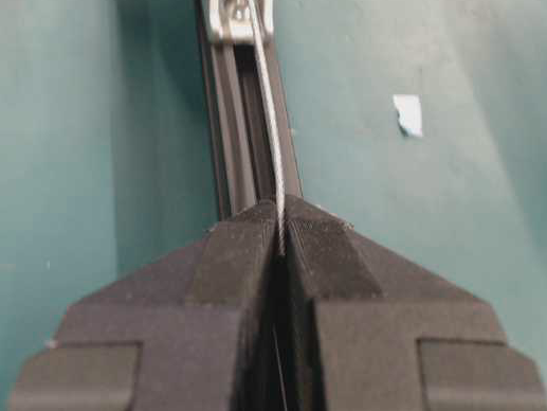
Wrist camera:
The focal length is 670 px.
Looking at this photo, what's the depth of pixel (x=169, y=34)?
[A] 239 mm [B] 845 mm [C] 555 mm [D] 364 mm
[A] 239 mm
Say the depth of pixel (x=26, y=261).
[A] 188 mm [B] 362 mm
[A] 188 mm
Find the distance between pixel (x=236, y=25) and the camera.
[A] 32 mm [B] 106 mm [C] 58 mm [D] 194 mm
[D] 194 mm
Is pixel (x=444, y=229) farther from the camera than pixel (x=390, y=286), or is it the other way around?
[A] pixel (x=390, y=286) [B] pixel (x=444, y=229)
[B] pixel (x=444, y=229)
